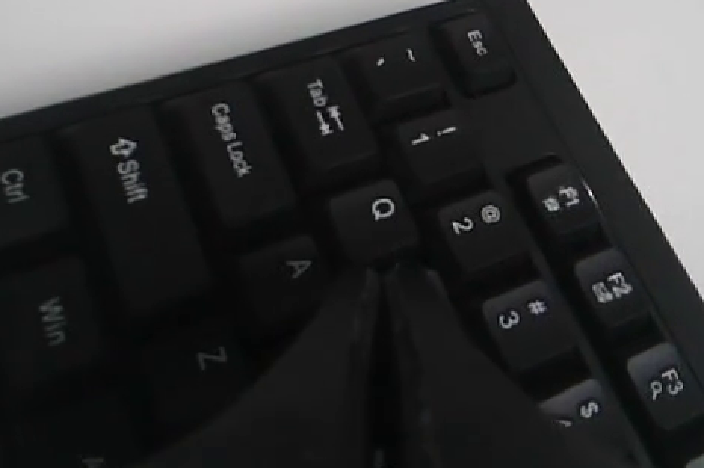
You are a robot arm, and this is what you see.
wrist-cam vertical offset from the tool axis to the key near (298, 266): Up: 9 mm
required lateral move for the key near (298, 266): Left
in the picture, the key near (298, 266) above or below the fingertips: Above
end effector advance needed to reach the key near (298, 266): 16 mm
